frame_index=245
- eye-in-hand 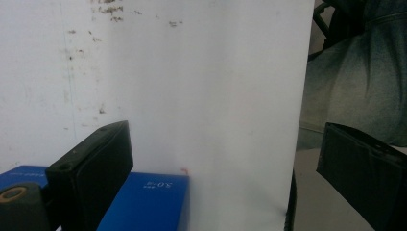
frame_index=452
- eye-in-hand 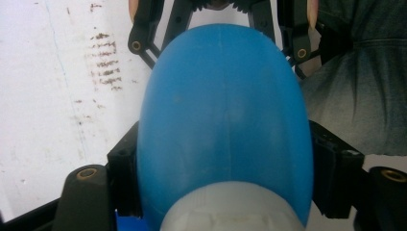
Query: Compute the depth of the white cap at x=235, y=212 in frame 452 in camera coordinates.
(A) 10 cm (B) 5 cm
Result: (B)
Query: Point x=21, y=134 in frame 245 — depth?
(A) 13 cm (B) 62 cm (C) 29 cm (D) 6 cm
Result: (C)
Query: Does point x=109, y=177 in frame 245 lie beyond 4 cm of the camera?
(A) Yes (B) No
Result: (A)
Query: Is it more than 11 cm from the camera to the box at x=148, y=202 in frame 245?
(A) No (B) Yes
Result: (B)
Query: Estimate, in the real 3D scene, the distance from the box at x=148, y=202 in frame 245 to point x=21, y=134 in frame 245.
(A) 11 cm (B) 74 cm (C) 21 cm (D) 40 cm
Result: (C)
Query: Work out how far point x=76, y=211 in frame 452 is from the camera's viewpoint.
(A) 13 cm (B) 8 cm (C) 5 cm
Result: (C)
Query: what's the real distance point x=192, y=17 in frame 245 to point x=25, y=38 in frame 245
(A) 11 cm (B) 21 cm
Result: (B)
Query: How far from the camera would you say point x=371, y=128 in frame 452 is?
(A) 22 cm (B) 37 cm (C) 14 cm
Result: (B)
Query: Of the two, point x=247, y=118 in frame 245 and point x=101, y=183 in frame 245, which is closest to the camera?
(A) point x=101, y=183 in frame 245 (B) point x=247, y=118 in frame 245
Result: (A)
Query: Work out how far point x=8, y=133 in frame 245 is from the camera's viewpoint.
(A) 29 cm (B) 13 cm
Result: (A)
